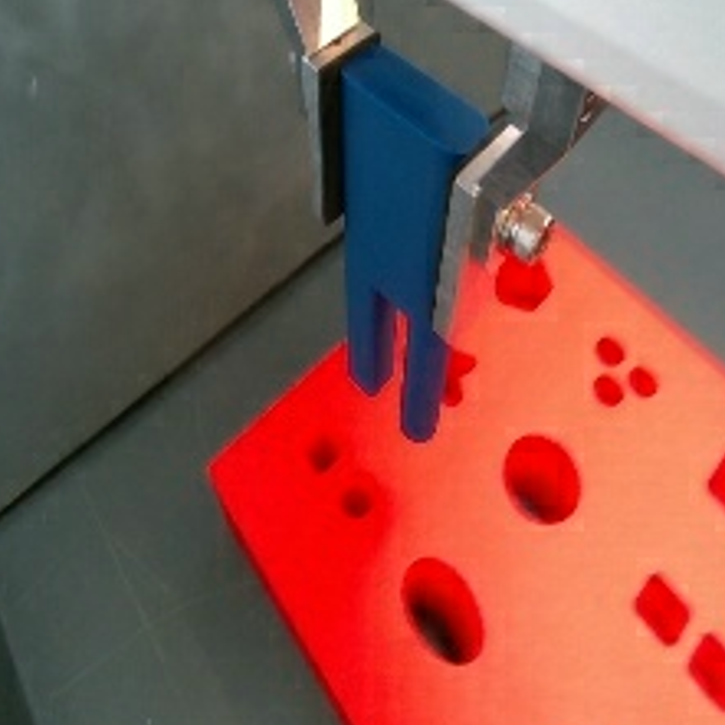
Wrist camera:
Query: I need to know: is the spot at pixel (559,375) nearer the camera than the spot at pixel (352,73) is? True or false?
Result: False
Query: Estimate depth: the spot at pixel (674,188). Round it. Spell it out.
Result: Forty-one centimetres
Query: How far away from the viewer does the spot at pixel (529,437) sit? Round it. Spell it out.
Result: Twenty-five centimetres
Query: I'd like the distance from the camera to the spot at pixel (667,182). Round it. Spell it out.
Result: Forty-two centimetres
